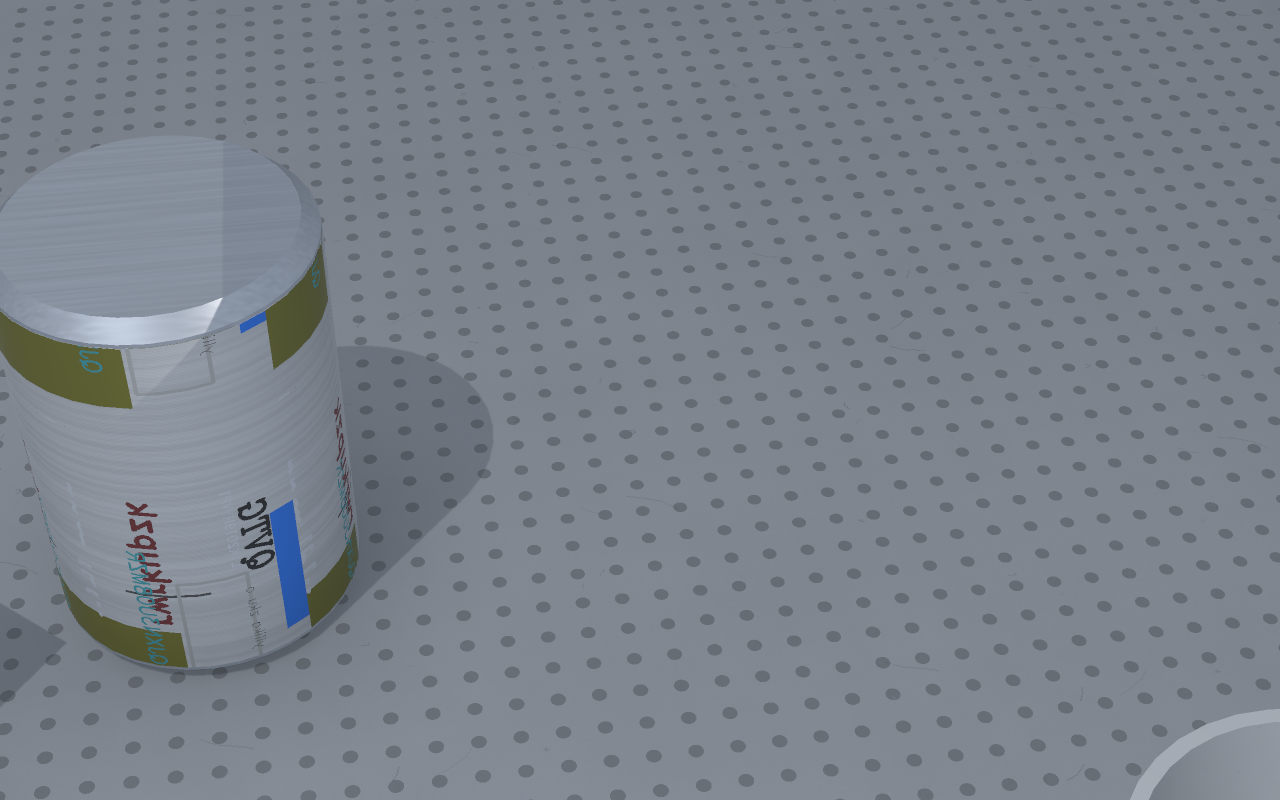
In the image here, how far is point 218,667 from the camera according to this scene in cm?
47.4

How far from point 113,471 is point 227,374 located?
3.6 centimetres

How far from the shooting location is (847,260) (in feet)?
1.974

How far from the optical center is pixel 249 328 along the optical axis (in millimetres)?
415

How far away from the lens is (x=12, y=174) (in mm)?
629

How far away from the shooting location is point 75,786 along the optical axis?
17.79 inches

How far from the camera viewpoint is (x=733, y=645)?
486mm

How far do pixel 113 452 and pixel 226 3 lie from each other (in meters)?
0.324

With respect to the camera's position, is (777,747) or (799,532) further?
(799,532)

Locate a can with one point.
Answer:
(180, 397)

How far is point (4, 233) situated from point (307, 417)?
0.250 ft

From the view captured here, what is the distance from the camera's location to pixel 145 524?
0.440 metres

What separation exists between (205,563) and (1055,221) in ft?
0.982

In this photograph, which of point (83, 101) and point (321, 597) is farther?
point (83, 101)

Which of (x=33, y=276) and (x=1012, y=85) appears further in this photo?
(x=1012, y=85)

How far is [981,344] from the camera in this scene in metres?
0.573

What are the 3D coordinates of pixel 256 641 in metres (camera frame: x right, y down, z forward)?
(-0.092, 0.058, 0.472)

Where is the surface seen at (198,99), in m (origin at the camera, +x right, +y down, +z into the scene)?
(-0.148, -0.101, 0.663)
